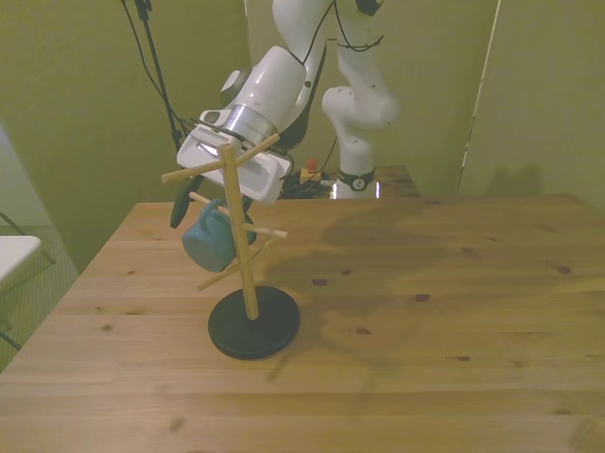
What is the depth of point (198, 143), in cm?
64.2
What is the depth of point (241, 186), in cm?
59.0
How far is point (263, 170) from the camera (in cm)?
58.6
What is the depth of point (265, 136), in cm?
60.8
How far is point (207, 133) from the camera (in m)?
0.63
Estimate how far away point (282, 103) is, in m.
0.61
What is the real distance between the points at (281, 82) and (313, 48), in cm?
19.3
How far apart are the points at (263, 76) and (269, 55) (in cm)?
4.4
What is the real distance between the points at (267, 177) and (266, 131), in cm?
8.3
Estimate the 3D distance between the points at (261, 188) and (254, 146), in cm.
8.0
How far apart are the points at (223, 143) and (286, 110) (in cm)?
12.0
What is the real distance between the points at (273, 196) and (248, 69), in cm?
23.8
